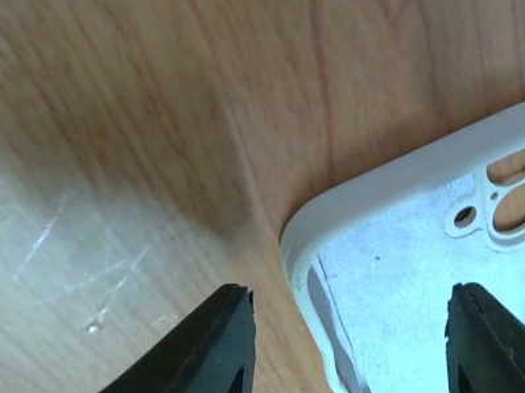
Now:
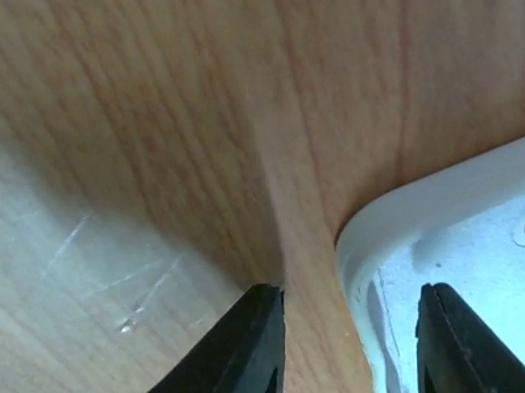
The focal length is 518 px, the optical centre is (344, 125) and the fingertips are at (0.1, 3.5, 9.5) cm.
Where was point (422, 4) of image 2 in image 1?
[332, 28]
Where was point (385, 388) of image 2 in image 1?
[338, 378]
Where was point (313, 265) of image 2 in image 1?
[261, 263]
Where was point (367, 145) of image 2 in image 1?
[298, 151]
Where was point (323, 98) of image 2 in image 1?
[254, 112]
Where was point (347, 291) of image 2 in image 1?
[291, 286]
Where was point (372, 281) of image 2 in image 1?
[315, 275]
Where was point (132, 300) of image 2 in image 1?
[97, 301]
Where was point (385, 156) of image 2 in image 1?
[316, 160]
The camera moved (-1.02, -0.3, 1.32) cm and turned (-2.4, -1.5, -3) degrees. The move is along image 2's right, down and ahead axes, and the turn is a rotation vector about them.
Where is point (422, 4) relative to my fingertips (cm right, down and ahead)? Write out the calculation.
Match in image 1: (332, 28)
Lens distortion: small
With the camera's turn undone = (332, 28) rotated by (2.4, 1.5, 3) degrees = (351, 5)
Shift in x = 351 − 422 = -71 px
Pixels from centre = 351 − 344 = 7 px
Depth = (focal length × move right − pixels from centre × move ahead) / shift = (518 × (-1.02) − 7 × 1.32) / (-71) = (-528.36 − 9.24) / (-71) = -537.6 / (-71) = 7.6 cm
Right of the camera = (x − centre x) × depth / focal length = (422 − 344) × 7.6 / 518 = 1.1 cm
Down from the camera = (y − centre y) × depth / focal length = (4 − 125) × 7.6 / 518 = -1.8 cm
Offset = (right, down, depth) − fingertips = (1.1, -1.8, 7.6) − (0.1, 3.5, 9.5) = (1.0, -5.3, -1.9) cm
Between the fingers? no
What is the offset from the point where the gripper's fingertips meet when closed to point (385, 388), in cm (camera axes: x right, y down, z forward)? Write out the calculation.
Match in image 1: (338, 378)
Lens distortion: small
With the camera's turn undone = (338, 378) rotated by (2.4, 1.5, 3) degrees = (339, 351)
Shift in x = 339 − 385 = -46 px
Pixels from centre = 339 − 344 = -5 px
Depth = (focal length × move right − pixels from centre × move ahead) / shift = (518 × (-1.02) − (-5) × 1.32) / (-46) = (-528.36 − (-6.6)) / (-46) = -521.76 / (-46) = 11.3 cm
Right of the camera = (x − centre x) × depth / focal length = (385 − 344) × 11.3 / 518 = 0.9 cm
Down from the camera = (y − centre y) × depth / focal length = (388 − 125) × 11.3 / 518 = 5.7 cm
Offset = (right, down, depth) − fingertips = (0.9, 5.7, 11.3) − (0.1, 3.5, 9.5) = (0.8, 2.2, 1.8) cm
Between the fingers? no
